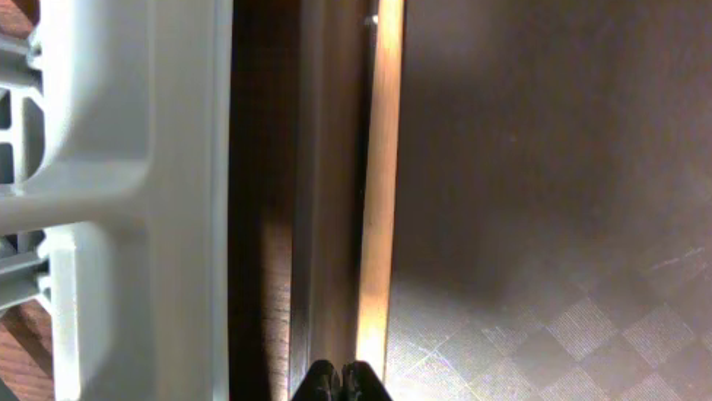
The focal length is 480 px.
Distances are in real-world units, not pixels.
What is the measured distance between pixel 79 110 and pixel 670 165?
0.12 metres

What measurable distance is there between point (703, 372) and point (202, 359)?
0.386 ft

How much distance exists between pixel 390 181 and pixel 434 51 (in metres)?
0.03

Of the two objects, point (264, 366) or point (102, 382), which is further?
point (264, 366)

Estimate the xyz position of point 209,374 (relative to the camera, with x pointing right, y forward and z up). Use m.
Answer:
(-0.029, 0.092, -0.035)

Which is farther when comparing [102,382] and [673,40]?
[673,40]

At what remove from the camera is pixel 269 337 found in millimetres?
127

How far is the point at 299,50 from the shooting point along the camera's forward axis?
0.388 ft

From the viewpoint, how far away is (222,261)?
9.3 cm

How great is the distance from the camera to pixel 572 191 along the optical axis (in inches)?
4.56

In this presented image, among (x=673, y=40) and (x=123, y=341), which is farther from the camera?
(x=673, y=40)

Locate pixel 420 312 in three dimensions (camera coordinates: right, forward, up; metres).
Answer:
(0.017, 0.123, -0.029)

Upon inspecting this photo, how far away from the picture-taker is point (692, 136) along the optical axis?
0.11m

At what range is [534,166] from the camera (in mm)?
116

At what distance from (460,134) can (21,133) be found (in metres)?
0.11

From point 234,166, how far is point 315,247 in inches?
1.23

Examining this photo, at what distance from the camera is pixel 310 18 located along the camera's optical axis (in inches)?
4.49

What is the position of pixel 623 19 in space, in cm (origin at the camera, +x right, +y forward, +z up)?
(6.1, 11.1, 4.1)

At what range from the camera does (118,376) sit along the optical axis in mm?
71

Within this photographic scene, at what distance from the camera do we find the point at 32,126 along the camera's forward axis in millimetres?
117
